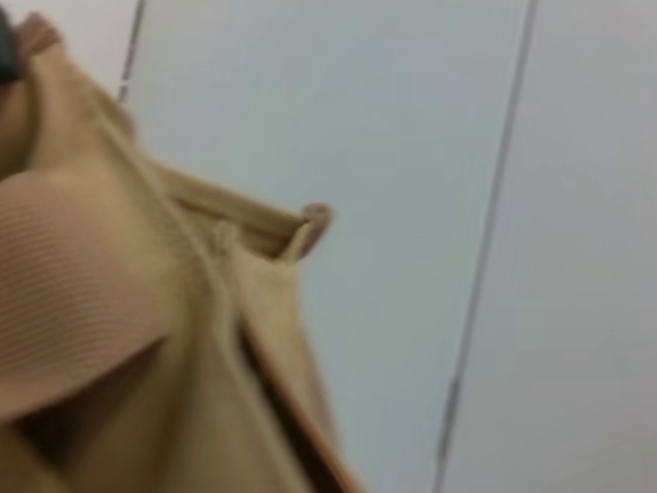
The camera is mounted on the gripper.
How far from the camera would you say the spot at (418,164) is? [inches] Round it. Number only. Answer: 23
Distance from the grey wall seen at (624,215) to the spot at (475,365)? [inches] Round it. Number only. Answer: 5
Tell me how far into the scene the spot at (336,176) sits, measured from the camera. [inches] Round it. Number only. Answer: 25
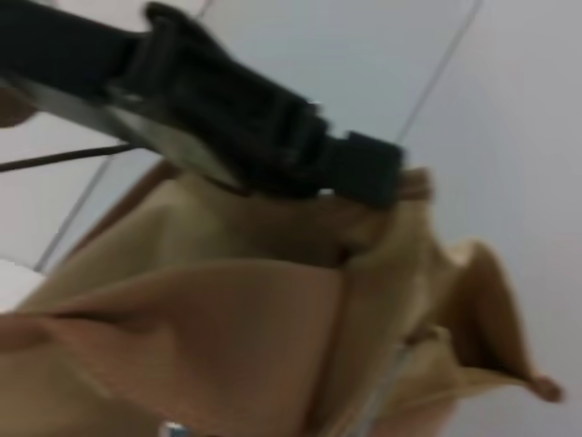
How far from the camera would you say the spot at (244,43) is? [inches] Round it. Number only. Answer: 31
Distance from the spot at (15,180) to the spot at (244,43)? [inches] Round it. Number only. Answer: 14
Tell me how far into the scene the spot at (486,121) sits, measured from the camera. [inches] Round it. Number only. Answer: 23
